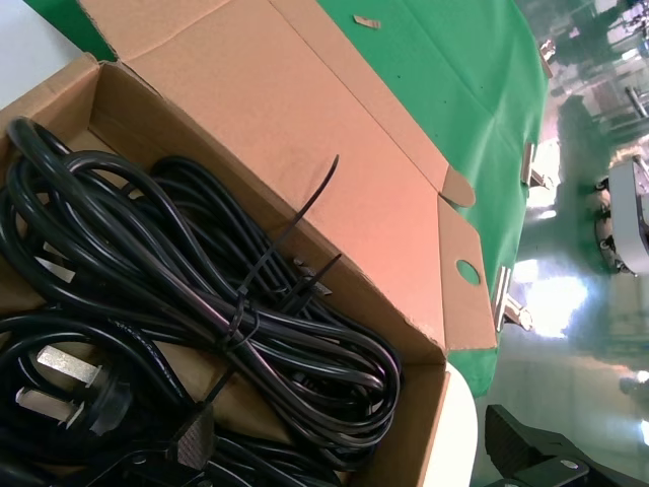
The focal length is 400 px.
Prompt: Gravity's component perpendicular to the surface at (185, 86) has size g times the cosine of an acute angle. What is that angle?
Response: 19 degrees.

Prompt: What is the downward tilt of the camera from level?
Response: 50 degrees.

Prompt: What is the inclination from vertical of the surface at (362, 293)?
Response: 24 degrees.

